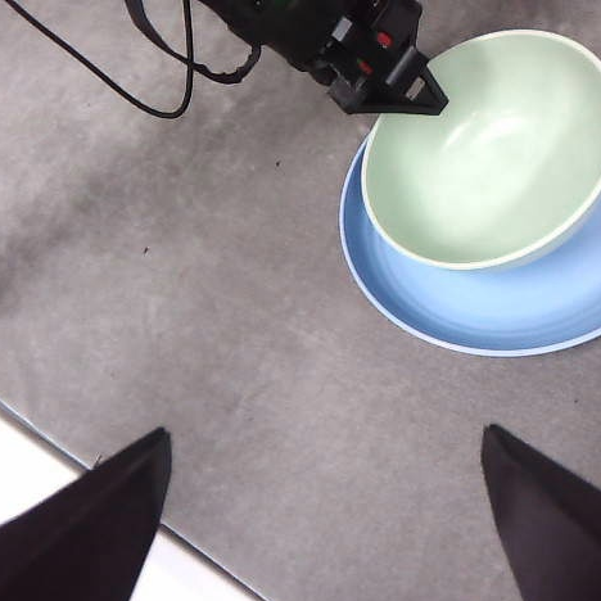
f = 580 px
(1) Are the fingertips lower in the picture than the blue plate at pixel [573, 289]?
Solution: yes
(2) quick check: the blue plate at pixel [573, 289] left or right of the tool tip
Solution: right
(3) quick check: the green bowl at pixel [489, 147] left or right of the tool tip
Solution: right
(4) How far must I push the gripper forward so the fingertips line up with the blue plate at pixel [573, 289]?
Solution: approximately 0.205 m
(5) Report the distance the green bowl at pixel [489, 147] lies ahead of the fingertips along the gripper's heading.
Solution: approximately 0.271 m
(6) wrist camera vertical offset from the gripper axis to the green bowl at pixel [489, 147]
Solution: up: 0.034 m
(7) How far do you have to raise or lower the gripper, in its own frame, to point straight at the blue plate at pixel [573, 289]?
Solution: down: 0.038 m
